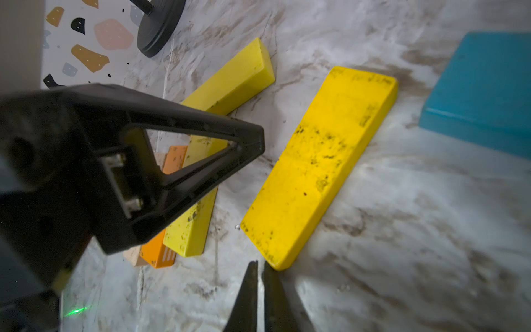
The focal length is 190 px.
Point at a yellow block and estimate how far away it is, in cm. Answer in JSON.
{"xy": [354, 99], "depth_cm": 8.0}
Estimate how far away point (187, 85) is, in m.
0.20
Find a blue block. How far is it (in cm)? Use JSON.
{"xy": [476, 108], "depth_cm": 5.9}
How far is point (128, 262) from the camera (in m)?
0.18
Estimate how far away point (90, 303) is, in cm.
20.9
